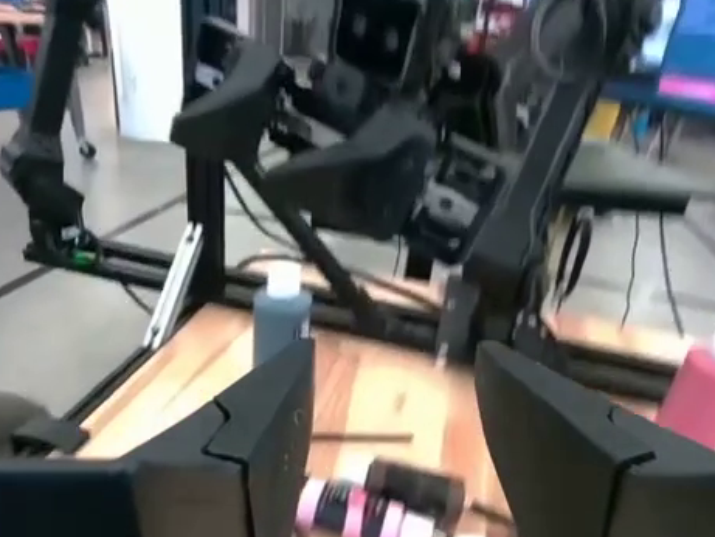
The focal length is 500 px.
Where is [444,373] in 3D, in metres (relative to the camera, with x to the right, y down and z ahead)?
(0.098, 0.119, 0.576)

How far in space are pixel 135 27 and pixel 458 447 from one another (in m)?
4.16

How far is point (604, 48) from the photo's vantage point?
1.533 ft

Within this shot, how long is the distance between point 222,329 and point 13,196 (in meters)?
3.08

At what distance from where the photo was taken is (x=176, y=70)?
3876 millimetres

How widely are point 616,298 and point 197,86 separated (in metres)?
2.83

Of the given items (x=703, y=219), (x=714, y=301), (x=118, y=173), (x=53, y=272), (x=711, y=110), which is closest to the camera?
(x=711, y=110)

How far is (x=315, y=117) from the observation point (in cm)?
25.9

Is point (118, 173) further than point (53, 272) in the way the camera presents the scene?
Yes

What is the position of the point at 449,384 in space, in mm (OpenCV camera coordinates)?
(101, 128, 559)

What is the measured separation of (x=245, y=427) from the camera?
0.218ft

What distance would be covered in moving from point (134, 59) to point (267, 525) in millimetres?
4423

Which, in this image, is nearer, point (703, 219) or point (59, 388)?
point (59, 388)

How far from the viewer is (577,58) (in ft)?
1.54

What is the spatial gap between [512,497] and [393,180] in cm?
16.3

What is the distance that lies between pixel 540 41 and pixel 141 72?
4129mm

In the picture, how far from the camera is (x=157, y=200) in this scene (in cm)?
313.8

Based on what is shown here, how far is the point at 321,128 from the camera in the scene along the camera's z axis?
0.26m

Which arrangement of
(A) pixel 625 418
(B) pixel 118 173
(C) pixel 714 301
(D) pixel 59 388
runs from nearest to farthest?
(A) pixel 625 418 → (D) pixel 59 388 → (C) pixel 714 301 → (B) pixel 118 173

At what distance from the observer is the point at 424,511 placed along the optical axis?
1.245 ft

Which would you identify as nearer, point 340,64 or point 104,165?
point 340,64

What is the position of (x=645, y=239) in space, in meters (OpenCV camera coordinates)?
(2.011, -0.200, 3.541)

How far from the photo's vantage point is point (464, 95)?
0.34m
